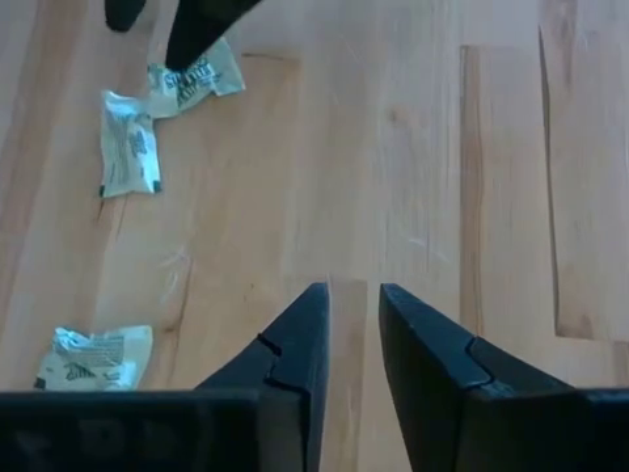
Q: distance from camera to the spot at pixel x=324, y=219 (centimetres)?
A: ~21.4 cm
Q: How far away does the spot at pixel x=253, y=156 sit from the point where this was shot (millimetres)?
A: ~225 mm
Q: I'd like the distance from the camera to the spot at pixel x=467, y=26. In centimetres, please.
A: ~23.6 cm
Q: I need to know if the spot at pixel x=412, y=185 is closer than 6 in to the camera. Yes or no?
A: No
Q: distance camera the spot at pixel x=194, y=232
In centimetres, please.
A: ~21.7 cm
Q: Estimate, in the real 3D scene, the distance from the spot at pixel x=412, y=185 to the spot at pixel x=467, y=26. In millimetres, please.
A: ~101 mm
